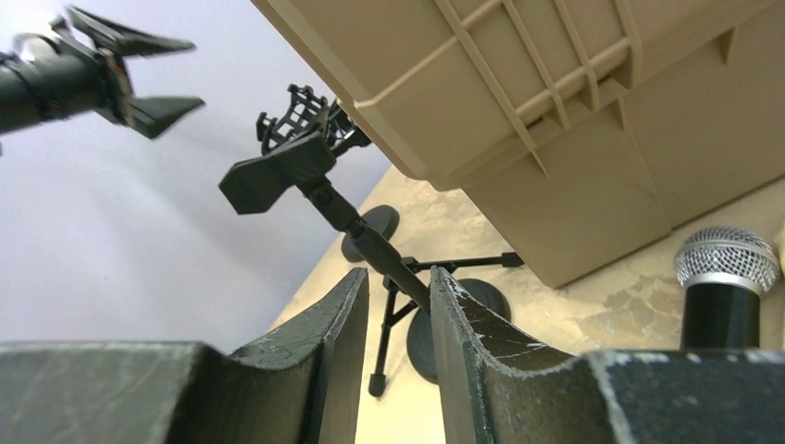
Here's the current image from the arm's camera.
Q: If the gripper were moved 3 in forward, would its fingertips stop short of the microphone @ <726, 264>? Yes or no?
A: No
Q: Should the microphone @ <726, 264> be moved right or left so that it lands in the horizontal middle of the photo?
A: Left
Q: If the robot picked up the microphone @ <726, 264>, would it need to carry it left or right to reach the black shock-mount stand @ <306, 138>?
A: Left
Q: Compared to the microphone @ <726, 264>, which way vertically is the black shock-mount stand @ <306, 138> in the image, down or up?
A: Up
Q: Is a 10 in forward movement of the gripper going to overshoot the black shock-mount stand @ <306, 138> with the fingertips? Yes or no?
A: Yes
